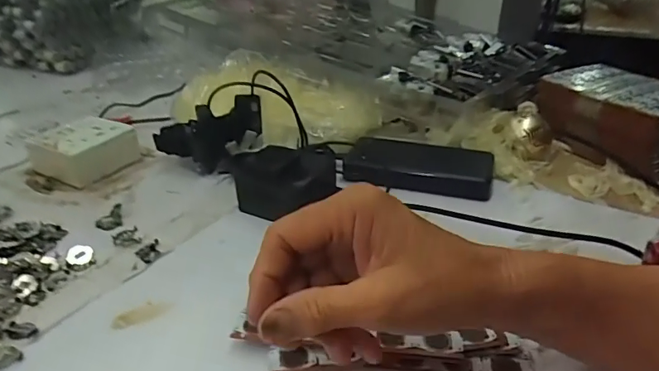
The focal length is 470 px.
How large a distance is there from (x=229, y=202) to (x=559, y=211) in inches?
12.73

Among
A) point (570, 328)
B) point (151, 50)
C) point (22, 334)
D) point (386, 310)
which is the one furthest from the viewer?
point (151, 50)

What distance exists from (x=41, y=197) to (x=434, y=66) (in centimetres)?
49.1

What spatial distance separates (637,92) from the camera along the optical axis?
516 millimetres

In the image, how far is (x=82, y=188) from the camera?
0.512 meters

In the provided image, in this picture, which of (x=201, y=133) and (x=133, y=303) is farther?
(x=201, y=133)

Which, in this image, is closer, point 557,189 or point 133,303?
point 133,303

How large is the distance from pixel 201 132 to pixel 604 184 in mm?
423

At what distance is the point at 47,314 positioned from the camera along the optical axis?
34.9 cm

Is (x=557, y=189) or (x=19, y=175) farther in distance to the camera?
(x=19, y=175)

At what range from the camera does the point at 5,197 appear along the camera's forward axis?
49.3 cm

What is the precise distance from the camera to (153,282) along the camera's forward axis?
1.237 feet

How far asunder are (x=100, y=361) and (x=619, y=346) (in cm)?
32.0

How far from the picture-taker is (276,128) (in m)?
0.559

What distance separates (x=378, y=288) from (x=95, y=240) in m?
0.311

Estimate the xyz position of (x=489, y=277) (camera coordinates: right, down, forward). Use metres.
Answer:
(0.079, 0.045, 0.232)

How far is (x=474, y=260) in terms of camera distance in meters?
0.232

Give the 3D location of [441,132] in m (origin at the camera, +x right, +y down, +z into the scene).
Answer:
(0.129, -0.062, 0.544)

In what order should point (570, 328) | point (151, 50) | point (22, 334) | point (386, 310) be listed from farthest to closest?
point (151, 50) > point (22, 334) > point (570, 328) > point (386, 310)

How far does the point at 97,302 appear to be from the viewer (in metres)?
0.358

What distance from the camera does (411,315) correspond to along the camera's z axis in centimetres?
22.0

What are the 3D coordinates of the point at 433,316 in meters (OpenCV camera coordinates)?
(0.049, 0.062, 0.223)

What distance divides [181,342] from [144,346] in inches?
1.01
